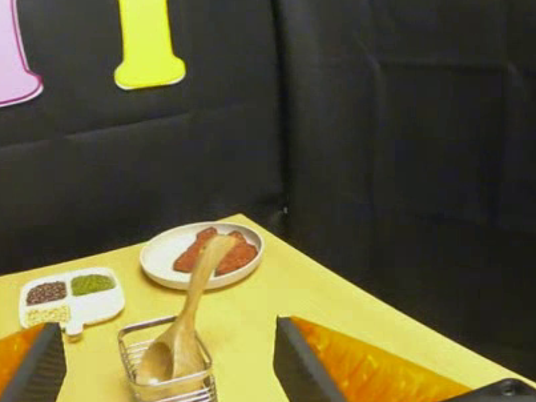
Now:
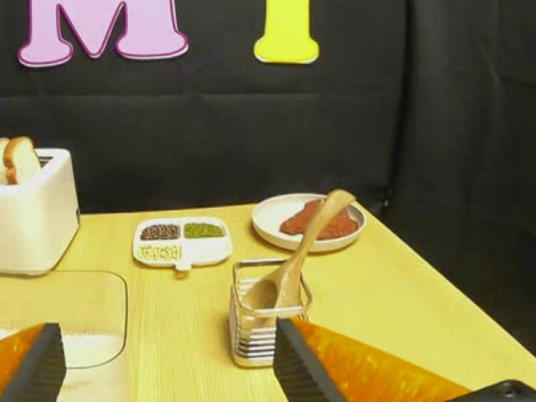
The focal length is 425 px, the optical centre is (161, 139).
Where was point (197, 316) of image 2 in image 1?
[99, 381]
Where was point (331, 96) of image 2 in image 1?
[205, 114]
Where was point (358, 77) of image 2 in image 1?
[230, 89]
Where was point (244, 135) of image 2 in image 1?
[117, 170]
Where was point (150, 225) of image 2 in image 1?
[35, 286]
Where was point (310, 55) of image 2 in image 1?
[176, 74]
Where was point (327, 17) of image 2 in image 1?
[190, 31]
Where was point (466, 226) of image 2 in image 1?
[376, 222]
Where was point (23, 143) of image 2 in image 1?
out of view
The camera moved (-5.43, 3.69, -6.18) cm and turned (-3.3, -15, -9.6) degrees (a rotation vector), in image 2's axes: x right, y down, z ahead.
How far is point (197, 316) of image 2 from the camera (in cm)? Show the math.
Match in image 1: (99, 381)
Lens distortion: too large to triangulate
Depth ≈ 48.9 cm
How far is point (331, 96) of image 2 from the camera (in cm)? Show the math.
Match in image 1: (205, 114)
Lens distortion: too large to triangulate
Depth ≈ 99.1 cm
